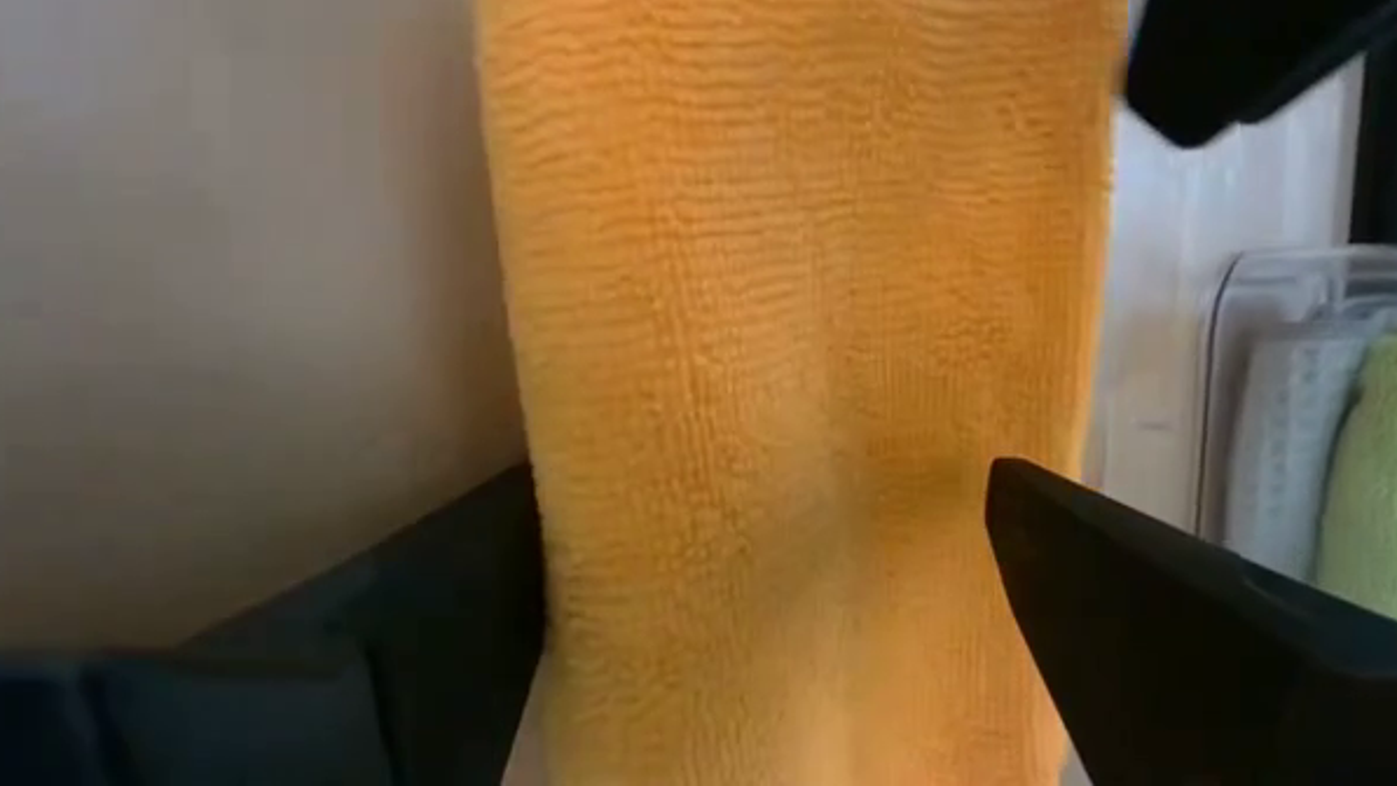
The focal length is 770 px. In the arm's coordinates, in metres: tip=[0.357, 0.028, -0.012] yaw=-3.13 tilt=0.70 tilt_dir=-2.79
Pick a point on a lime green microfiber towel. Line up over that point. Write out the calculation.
Lime green microfiber towel: at (1395, 504)
Going straight down, the gripper lands at: (792, 495)
Error right in the picture ≈ 0.208 m
Error up in the picture ≈ -0.035 m
Picture right, in the arm's axes = (cos(yaw), sin(yaw)) = (cos(-3.13), sin(-3.13)) = (-1.000, -0.012)
Picture up, in the arm's axes = (-sin(yaw), cos(yaw)) = (0.012, -1.000)
Move = error right · picture right + error up · picture up = 0.208 · (-1.000, -0.012) + (-0.035) · (0.012, -1.000) = (-0.208, 0.033) m
New position = tip + move = (0.357, 0.028) + (-0.208, 0.033) = (0.149, 0.061) m
Length of the move = √((-0.208)² + 0.033²) = 0.211 m
Lined up already (within 0.02 m)? 0.211 ≥ 0.02, so no
